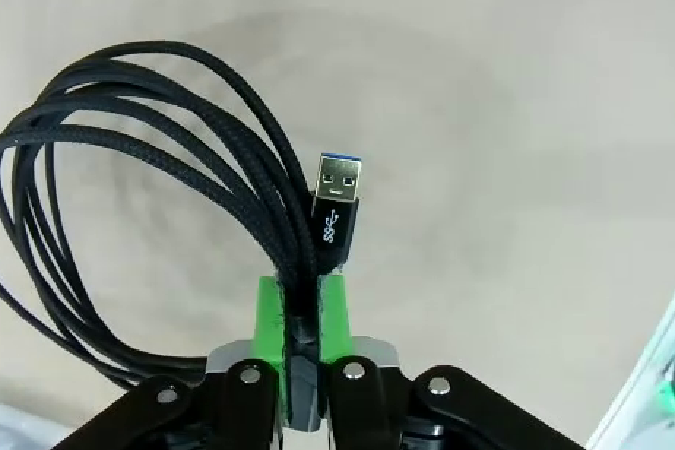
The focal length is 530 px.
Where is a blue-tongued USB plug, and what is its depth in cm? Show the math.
Location: (336, 202)
Endpoints: (312, 211), (355, 218)
Apparent span = √((355 − 312)² + (218 − 211)²) = 44 px
Real span ≈ 1.3 cm
Distance from the camera = focal length × real span / apparent span = 530 × 1.3 / 44 = 15.7 cm
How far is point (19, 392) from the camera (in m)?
0.364
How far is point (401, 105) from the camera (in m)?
0.222
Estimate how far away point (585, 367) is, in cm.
26.6
